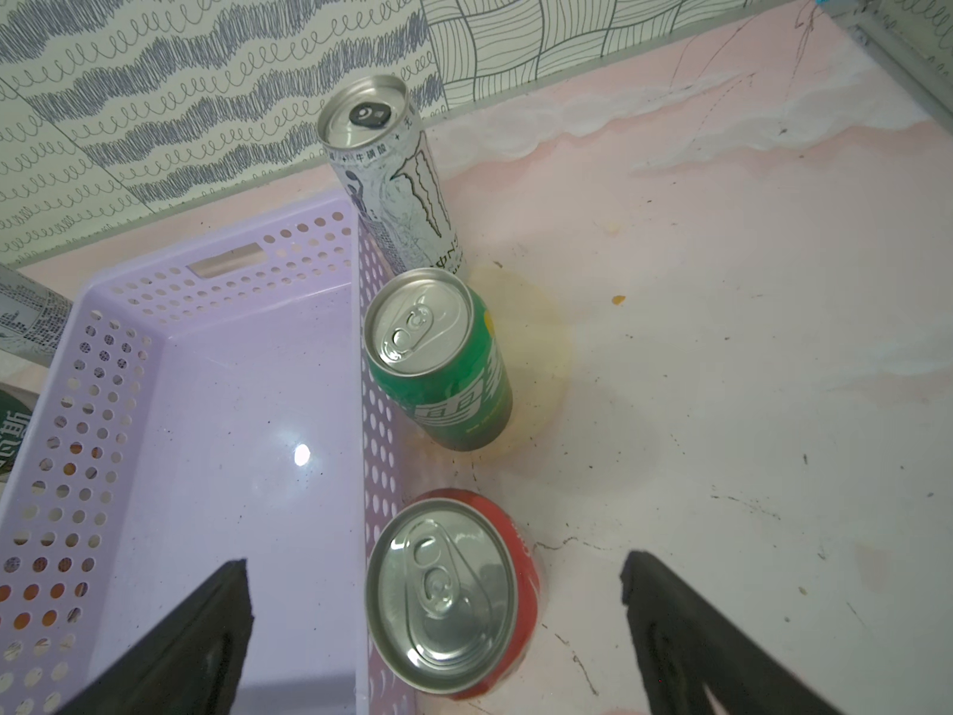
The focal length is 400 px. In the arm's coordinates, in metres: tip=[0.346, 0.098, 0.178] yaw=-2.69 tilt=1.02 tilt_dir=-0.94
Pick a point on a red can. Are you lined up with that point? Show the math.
Red can: at (448, 594)
Where the gripper would land if lowered straight down: (475, 585)
Gap right in the image ≈ -0.009 m
Gap up in the image ≈ -0.002 m
Image right, in the arm's axes = (cos(yaw), sin(yaw)) = (cos(-2.69), sin(-2.69)) = (-0.900, -0.436)
Image up, in the arm's axes = (-sin(yaw), cos(yaw)) = (0.436, -0.900)
Move = gap right · image right + gap up · image up = -0.009 · (-0.900, -0.436) + (-0.002) · (0.436, -0.900) = (0.007, 0.006) m
Goal = tip + move = (0.346, 0.098) + (0.007, 0.006) = (0.353, 0.104) m
Length of the move = √(0.007² + 0.006²) = 0.009 m
Lined up (within 0.02 m)? 0.009 < 0.02, so yes
